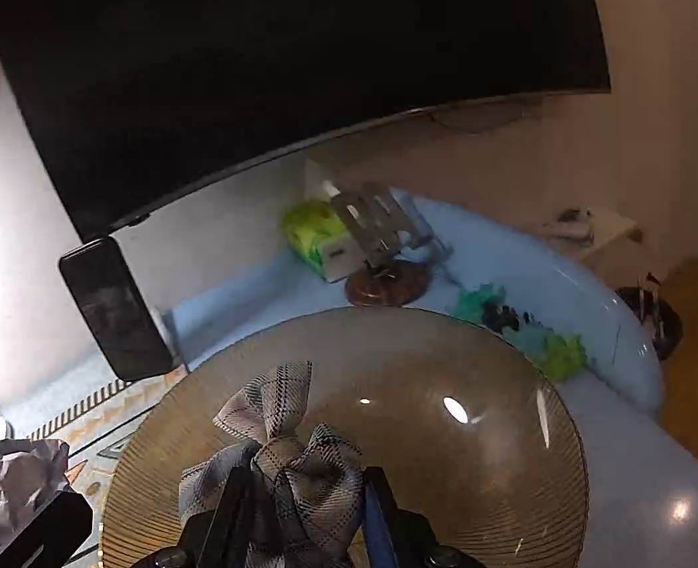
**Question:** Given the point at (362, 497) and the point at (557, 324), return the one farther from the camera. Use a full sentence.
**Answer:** In this photo, of the point at (362, 497) and the point at (557, 324), the more distant one is the point at (557, 324).

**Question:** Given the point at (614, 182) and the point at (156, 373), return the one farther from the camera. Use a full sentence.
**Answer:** In this photo, of the point at (614, 182) and the point at (156, 373), the more distant one is the point at (614, 182).

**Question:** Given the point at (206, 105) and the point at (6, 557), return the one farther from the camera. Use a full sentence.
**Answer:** In this photo, of the point at (206, 105) and the point at (6, 557), the more distant one is the point at (206, 105).

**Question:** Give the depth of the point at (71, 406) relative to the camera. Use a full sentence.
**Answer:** The point at (71, 406) is at a depth of 38.1 centimetres.

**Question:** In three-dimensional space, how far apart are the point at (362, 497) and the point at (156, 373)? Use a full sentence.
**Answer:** The direct distance between the point at (362, 497) and the point at (156, 373) works out to 35.5 centimetres.

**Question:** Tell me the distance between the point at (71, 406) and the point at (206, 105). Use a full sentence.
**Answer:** A straight line from the point at (71, 406) to the point at (206, 105) would be 36.4 centimetres long.

